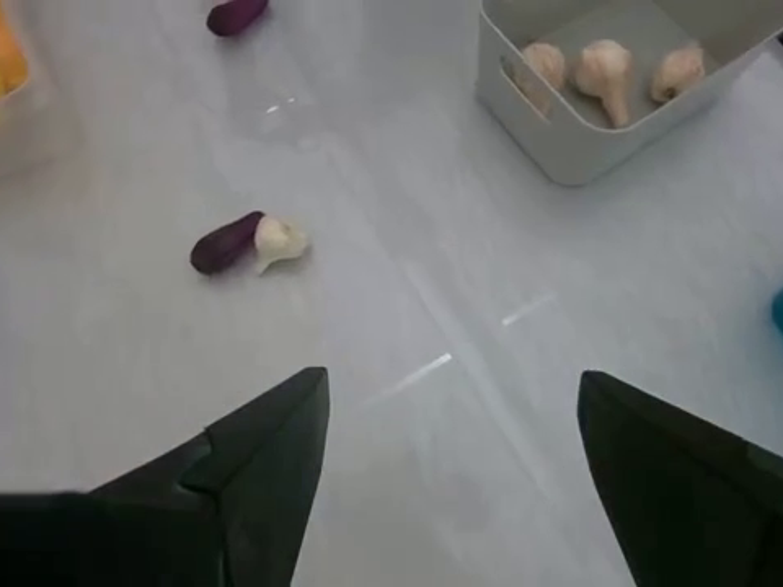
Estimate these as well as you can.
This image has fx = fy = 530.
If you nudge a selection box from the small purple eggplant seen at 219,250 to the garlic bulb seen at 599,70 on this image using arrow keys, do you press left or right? right
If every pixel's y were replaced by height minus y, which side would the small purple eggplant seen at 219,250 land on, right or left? left
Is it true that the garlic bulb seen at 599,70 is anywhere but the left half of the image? yes
